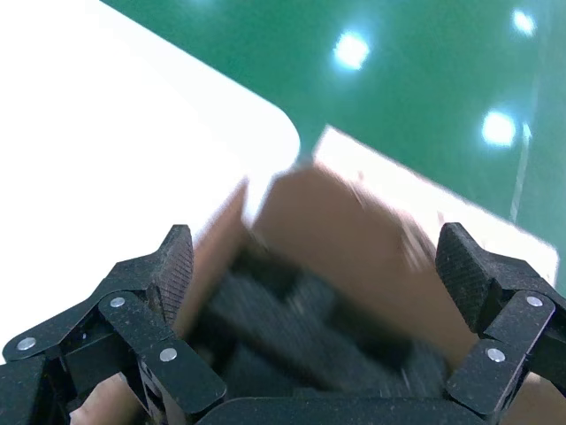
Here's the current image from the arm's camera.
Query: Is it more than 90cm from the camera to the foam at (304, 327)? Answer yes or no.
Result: No
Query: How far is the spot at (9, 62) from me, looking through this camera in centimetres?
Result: 44.6cm
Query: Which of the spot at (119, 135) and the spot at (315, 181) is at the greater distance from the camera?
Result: The spot at (119, 135)
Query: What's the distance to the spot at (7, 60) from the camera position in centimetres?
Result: 44.6cm
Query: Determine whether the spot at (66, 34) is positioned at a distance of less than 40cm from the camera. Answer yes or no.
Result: No
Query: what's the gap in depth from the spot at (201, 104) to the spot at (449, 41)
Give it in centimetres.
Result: 12.6cm
